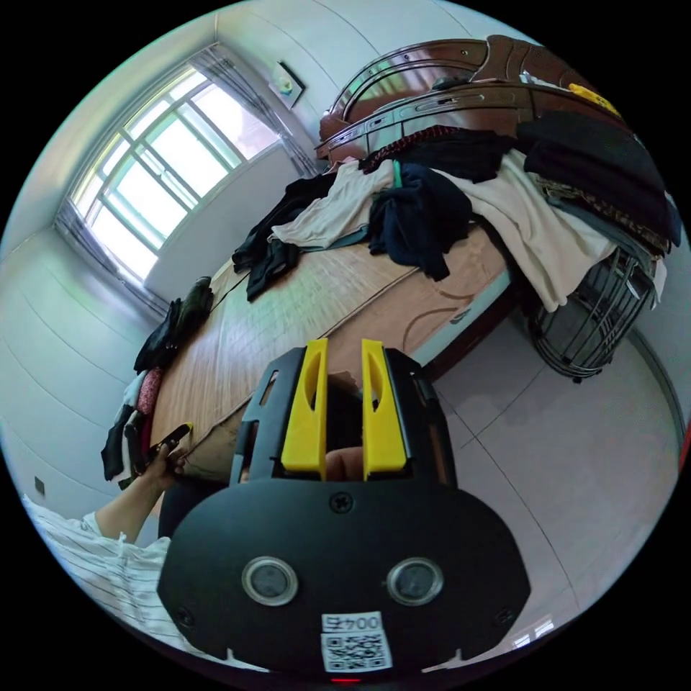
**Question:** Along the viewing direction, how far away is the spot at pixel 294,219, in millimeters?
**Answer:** Approximately 966 mm.

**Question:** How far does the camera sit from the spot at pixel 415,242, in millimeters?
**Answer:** Approximately 392 mm.

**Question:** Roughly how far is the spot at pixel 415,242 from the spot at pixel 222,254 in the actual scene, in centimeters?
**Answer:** Approximately 282.7 cm.

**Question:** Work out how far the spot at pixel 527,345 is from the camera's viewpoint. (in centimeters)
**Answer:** Approximately 78.3 cm.

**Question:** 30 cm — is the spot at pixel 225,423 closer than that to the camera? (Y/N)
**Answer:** N.

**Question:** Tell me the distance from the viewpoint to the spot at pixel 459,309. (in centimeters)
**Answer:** Approximately 46.1 cm.

